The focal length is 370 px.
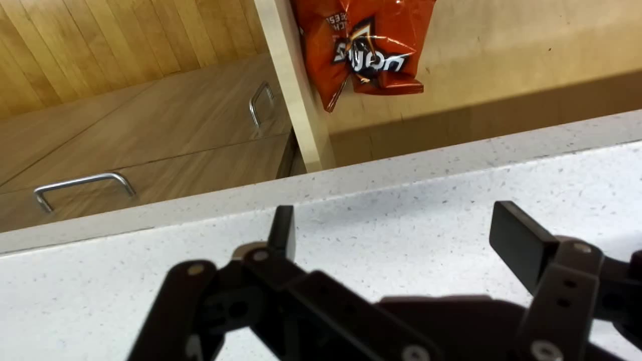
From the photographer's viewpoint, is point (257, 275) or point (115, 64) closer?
point (257, 275)

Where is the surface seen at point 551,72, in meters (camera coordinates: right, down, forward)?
(0.203, -0.096, 0.327)

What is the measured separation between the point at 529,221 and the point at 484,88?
0.776 ft

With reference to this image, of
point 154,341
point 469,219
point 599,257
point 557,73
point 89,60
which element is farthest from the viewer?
point 89,60

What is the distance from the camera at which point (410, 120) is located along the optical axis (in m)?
0.36

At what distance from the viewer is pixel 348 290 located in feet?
0.30

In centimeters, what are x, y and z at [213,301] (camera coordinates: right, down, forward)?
(-3.1, 3.5, 10.5)

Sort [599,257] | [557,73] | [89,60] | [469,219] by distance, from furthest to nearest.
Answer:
1. [89,60]
2. [557,73]
3. [469,219]
4. [599,257]

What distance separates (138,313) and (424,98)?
12.08 inches

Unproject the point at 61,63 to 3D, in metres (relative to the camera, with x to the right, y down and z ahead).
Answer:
(-0.750, -0.334, 1.053)

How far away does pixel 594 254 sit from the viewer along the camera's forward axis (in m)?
0.11

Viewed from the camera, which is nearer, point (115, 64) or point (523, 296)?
point (523, 296)

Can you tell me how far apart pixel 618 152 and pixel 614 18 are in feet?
0.58

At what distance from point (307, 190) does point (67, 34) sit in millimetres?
1115

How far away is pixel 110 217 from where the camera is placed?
0.861 ft

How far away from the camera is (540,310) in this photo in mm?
83

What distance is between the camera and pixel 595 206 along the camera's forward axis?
21.5 centimetres

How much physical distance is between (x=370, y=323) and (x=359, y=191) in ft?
0.48

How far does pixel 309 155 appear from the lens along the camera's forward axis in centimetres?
28.6

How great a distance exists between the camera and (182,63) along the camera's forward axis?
1.03 m

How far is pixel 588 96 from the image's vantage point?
33.3cm

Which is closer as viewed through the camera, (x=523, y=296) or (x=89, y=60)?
(x=523, y=296)

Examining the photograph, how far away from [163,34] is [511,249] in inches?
42.35
